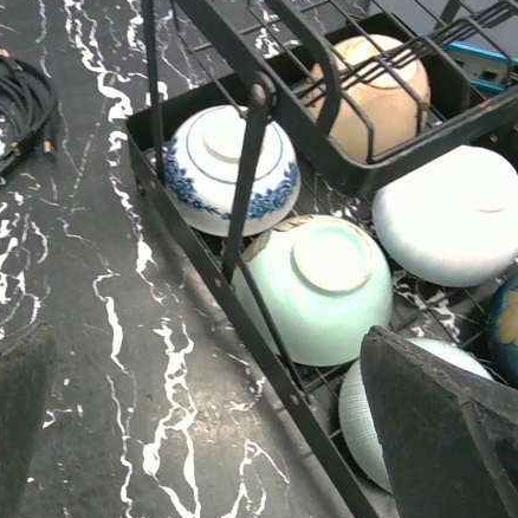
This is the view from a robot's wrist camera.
Tell me the along-axis distance from the gripper's tips to the pale green bowl near <327, 286>. I need it in centimetres. Round it.
Answer:
12 cm
Exercise: find the lateral displacement from the fingertips to the pale green bowl near <327, 286>. I need it in centimetres. Round it.
Answer:
right: 7 cm
